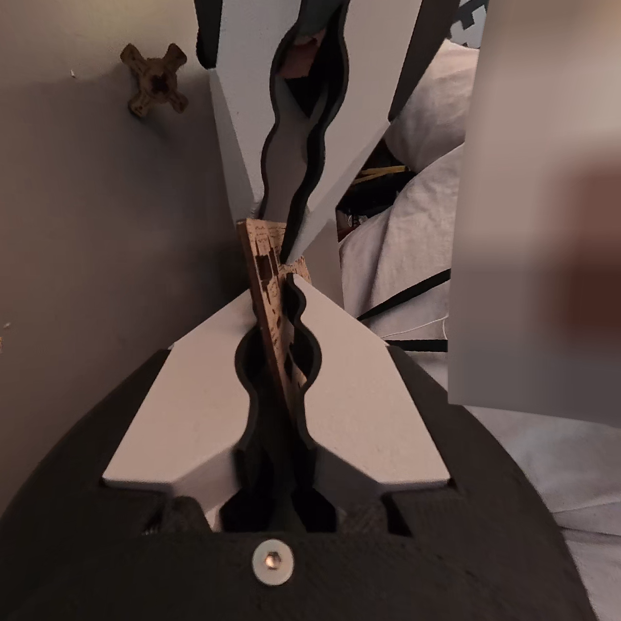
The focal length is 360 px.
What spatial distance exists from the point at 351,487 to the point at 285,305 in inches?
2.81

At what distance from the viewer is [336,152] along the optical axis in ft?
0.429

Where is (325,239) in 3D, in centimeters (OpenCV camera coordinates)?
(1.1, -6.6, 33.6)

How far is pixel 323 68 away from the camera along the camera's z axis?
0.144 meters

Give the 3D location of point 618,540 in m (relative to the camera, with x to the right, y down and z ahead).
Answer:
(0.190, 0.143, 0.238)

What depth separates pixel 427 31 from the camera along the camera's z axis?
0.128 meters

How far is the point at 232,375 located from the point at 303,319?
30mm

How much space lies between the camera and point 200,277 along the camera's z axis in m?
0.159

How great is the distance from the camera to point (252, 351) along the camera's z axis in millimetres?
101

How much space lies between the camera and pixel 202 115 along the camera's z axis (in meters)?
0.186

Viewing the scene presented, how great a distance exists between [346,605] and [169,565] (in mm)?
24

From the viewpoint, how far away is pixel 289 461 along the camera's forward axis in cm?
15.0

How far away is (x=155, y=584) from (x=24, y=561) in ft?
0.074

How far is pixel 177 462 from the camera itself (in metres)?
0.065

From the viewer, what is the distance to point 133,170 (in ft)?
0.439

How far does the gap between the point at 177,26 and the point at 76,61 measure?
8.8 cm

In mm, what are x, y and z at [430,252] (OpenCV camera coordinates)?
(111, -55, 350)
